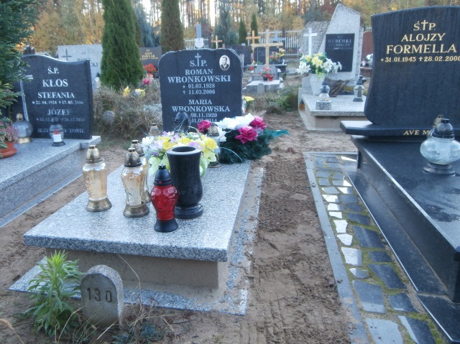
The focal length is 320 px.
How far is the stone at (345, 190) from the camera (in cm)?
262.0
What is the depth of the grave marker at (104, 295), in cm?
126.9
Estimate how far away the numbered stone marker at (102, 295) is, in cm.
126.9
